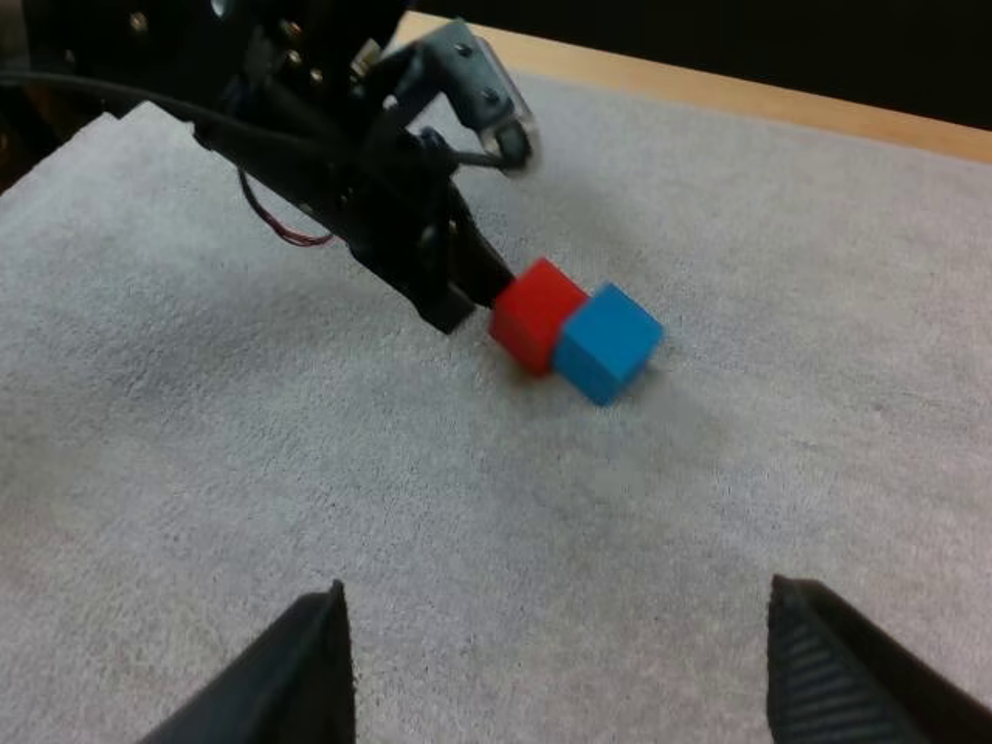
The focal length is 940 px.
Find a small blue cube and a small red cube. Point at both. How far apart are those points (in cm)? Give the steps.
Small blue cube: pixel (608, 340), depth ≈ 46.6 cm
Small red cube: pixel (532, 310), depth ≈ 48.4 cm
Gap in the image plane ≈ 4.0 cm
Depth gap = 48.4 − 46.6 = 1.8 cm
Total distance = √(gap in the image plane² + depth gap²) = √(4.0² + 1.8²) = 4.4 cm
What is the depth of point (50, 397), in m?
0.58
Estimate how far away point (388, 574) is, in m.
0.47
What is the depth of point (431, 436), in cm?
51.4
